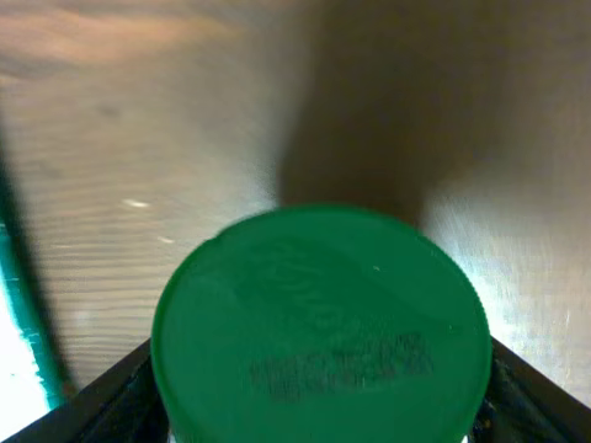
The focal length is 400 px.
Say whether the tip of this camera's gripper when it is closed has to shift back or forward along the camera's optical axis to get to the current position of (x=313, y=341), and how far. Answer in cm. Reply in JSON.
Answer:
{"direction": "back", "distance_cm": 3.0}

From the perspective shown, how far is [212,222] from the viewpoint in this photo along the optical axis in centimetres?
15.1

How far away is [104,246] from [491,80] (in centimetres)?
15.5

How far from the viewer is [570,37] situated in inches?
4.19

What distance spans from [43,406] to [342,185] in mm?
166

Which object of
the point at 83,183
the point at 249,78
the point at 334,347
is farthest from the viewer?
the point at 83,183

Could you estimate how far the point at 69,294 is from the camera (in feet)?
0.586

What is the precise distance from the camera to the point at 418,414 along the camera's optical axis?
60 mm

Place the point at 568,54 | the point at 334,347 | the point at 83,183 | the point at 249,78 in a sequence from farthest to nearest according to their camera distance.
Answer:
the point at 83,183 > the point at 249,78 > the point at 568,54 > the point at 334,347

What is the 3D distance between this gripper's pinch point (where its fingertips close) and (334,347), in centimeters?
3.3

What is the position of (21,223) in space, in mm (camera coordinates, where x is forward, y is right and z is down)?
(173, -116, 1)

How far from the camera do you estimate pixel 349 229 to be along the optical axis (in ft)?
0.237

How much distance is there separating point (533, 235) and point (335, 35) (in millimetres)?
89

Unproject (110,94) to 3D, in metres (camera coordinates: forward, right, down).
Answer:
(0.146, -0.067, -0.046)

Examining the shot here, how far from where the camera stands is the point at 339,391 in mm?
62

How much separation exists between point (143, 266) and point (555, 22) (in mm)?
163

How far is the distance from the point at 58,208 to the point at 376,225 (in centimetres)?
14.6

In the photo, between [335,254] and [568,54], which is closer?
[335,254]

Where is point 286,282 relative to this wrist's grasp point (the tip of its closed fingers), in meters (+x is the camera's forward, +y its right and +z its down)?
(-0.025, -0.005, -0.024)

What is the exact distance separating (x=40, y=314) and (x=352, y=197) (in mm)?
153

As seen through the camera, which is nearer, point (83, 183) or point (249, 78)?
point (249, 78)

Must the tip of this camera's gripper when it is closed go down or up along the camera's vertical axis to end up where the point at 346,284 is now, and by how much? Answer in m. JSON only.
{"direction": "up", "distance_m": 0.023}

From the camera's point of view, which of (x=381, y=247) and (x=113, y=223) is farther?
(x=113, y=223)

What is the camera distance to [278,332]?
0.066 m

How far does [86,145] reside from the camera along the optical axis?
15.5 centimetres

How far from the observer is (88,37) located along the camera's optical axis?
0.142 meters

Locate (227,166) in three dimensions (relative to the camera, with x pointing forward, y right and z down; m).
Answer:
(0.143, -0.024, -0.019)
